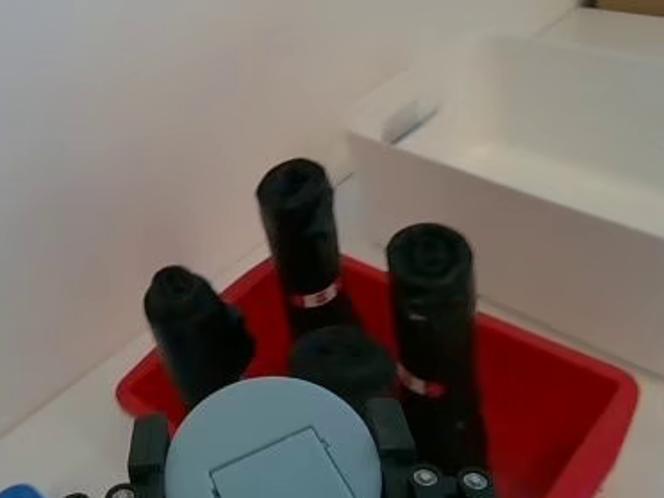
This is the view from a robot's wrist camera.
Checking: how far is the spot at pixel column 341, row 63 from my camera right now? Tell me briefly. In camera coordinates, the spot at pixel column 341, row 63 has a depth of 24.8 inches.
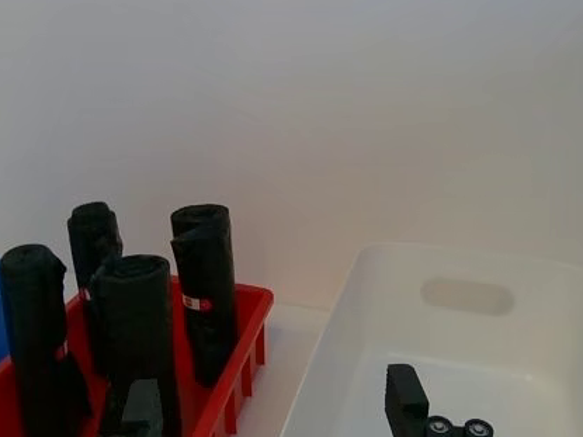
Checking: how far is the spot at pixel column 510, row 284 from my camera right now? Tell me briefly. In camera coordinates, the spot at pixel column 510, row 284 has a depth of 19.1 inches.
